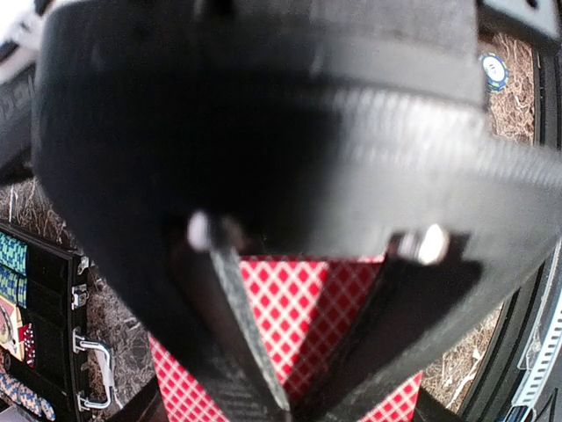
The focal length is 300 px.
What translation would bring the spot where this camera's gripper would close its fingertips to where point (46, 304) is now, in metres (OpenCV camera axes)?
(-0.275, 0.057, 0.188)

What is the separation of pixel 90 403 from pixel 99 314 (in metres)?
0.127

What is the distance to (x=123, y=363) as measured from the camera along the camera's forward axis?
29.0 cm

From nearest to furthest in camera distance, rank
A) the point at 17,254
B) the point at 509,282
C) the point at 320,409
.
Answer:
the point at 509,282, the point at 320,409, the point at 17,254

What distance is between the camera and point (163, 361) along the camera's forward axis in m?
0.063

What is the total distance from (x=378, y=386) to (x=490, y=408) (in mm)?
369

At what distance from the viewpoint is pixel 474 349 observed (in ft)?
0.801

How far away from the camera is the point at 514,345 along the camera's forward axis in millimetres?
236

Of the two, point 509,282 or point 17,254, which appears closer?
point 509,282

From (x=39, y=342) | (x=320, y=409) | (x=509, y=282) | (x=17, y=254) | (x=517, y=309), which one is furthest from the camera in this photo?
(x=39, y=342)

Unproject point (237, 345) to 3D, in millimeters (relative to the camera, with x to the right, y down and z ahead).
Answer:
(-5, 20, 41)

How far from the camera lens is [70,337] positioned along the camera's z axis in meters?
0.263

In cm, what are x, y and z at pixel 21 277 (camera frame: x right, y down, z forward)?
(-31.4, 8.1, 27.8)

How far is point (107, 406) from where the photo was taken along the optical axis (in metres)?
0.283

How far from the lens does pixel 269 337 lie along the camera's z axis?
5.9 centimetres

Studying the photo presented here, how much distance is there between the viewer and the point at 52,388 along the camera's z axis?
28.7 cm

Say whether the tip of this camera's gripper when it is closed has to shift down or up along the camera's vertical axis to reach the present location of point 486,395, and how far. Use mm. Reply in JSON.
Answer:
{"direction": "down", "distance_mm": 156}

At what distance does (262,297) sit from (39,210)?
38.1 cm

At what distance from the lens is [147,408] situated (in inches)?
2.36

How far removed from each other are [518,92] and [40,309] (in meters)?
0.607

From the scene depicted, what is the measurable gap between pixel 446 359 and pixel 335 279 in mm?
287

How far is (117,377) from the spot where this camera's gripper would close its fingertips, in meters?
0.312

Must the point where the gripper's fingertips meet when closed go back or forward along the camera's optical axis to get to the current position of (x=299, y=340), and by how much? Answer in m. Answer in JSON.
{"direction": "back", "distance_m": 0.034}

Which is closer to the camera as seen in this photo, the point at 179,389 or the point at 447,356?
the point at 179,389

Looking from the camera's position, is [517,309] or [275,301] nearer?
[275,301]

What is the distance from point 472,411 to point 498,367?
6.1 cm

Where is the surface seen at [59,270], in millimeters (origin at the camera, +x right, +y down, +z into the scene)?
(-246, 67, 282)
